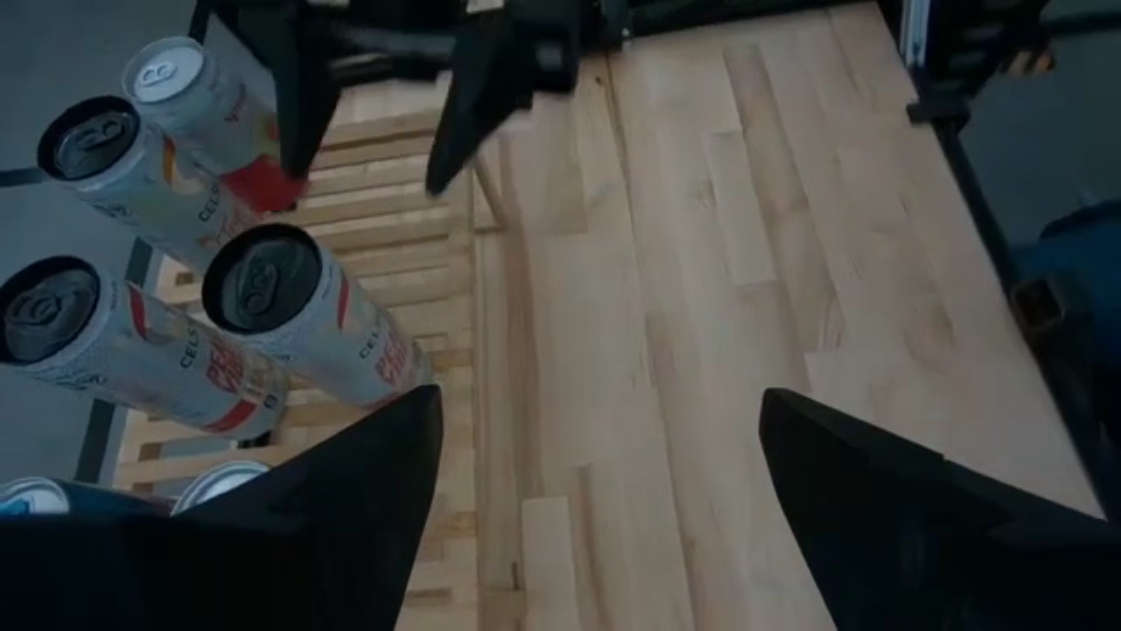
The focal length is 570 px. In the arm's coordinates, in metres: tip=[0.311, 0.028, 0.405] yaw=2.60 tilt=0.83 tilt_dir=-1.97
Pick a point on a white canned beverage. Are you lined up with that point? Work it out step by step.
White canned beverage: pixel (95, 339)
Where the gripper would land if lowered vertically: (653, 565)
Offset right in the image ≈ -0.227 m
Offset up in the image ≈ 0.069 m
Image right, in the arm's axes = (cos(yaw), sin(yaw)) = (cos(2.60), sin(2.60)) = (-0.857, 0.516)
Image up, in the arm's axes = (-sin(yaw), cos(yaw)) = (-0.516, -0.857)
Move = offset right × image right + offset up × image up = -0.227 × (-0.857, 0.516) + 0.069 × (-0.516, -0.857) = (0.159, -0.176) m
Target = tip + move = (0.311, 0.028) + (0.159, -0.176) = (0.470, -0.148) m
Length of the move = √(0.159² + (-0.176)²) = 0.237 m
Lined up (within 0.02 m)? 0.237 ≥ 0.02, so no
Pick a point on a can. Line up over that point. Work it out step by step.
Can: pixel (188, 93)
Where the gripper would land if lowered vertically: (653, 565)
Offset right in the image ≈ -0.260 m
Offset up in the image ≈ 0.245 m
Image right, in the arm's axes = (cos(yaw), sin(yaw)) = (cos(2.60), sin(2.60)) = (-0.857, 0.516)
Image up, in the arm's axes = (-sin(yaw), cos(yaw)) = (-0.516, -0.857)
Move = offset right × image right + offset up × image up = -0.260 × (-0.857, 0.516) + 0.245 × (-0.516, -0.857) = (0.096, -0.344) m
Target = tip + move = (0.311, 0.028) + (0.096, -0.344) = (0.407, -0.316) m
Length of the move = √(0.096² + (-0.344)²) = 0.357 m
Lined up to begin with (within 0.02 m)? 0.357 ≥ 0.02, so no
